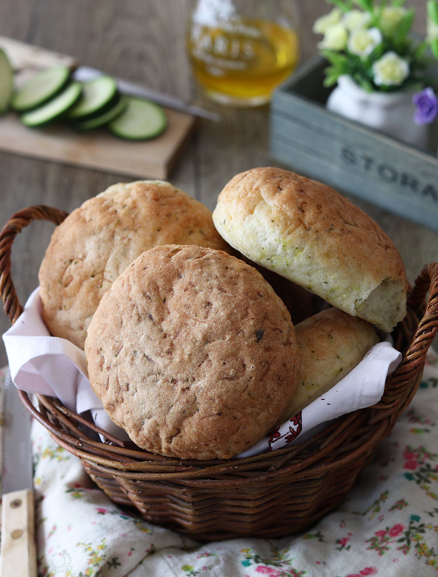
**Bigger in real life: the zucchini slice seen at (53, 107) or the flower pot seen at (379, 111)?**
the flower pot

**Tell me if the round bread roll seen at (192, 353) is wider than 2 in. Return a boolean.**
true

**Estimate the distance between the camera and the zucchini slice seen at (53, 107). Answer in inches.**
26.3 in

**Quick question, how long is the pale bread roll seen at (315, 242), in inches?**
4.1 in

